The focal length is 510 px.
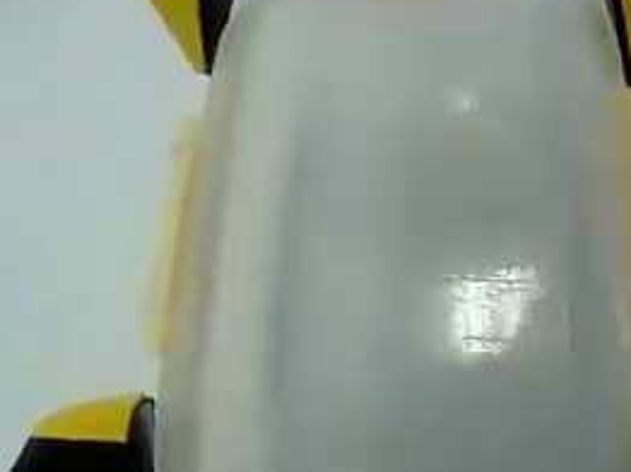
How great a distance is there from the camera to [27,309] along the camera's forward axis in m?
0.242

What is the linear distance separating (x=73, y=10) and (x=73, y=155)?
131mm

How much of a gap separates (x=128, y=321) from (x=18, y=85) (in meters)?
0.213

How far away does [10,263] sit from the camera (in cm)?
25.8

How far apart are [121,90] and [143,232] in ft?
0.293

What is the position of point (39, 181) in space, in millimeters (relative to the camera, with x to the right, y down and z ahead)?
(-163, -25, 266)

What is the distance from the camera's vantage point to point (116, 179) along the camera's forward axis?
24.2 cm

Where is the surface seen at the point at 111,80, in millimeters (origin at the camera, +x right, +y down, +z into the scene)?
(-121, -83, 268)

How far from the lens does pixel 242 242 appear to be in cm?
19.5

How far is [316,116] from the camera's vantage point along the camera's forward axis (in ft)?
0.628

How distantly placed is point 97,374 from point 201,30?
0.162 m

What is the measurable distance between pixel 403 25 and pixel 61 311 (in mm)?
208

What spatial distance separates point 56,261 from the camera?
24.3 cm

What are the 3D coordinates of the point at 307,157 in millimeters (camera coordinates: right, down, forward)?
(-3, -29, 191)

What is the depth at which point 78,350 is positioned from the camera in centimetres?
22.2

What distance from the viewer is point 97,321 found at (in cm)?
22.2

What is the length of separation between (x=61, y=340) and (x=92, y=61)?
16.4 centimetres

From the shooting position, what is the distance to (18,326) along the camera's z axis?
9.56 inches
